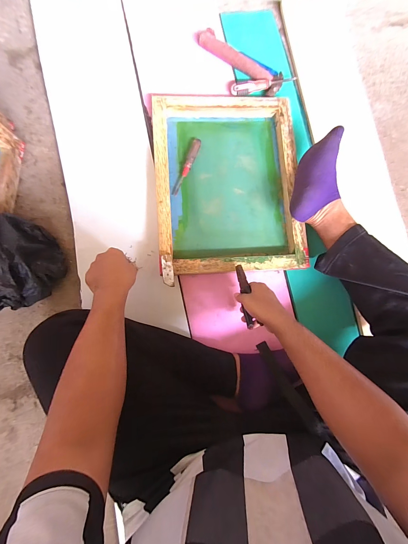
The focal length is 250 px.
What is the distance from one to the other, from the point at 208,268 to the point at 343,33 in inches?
33.63

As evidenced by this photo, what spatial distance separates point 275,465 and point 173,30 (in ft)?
3.363

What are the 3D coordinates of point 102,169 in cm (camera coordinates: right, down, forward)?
(-26.4, -26.8, 64.1)

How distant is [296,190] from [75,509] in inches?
26.75

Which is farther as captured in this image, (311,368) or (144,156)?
(144,156)

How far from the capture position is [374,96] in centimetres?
72.7

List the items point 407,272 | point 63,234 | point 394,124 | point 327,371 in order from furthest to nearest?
point 394,124 → point 63,234 → point 407,272 → point 327,371

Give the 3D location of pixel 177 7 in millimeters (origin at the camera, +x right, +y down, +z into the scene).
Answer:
(-74, -752, 699)

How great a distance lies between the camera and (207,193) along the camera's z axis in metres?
0.650

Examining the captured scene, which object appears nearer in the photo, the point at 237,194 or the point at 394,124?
the point at 237,194

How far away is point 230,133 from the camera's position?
0.673 m

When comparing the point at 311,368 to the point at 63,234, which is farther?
the point at 63,234

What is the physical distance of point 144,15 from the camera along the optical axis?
2.233ft

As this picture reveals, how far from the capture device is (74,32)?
0.653m

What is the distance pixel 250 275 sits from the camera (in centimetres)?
64.5

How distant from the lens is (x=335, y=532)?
0.234 m

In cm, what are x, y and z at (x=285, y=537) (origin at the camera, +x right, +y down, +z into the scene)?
(8.6, 28.0, 25.9)

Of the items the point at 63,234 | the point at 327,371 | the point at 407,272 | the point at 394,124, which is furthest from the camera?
the point at 394,124

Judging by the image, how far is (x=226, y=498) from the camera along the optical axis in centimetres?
29.3

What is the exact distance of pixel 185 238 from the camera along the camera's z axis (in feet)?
2.082

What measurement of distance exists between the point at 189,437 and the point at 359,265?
50.6 cm

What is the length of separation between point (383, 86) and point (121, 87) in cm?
76.5

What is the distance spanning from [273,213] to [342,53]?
574 millimetres
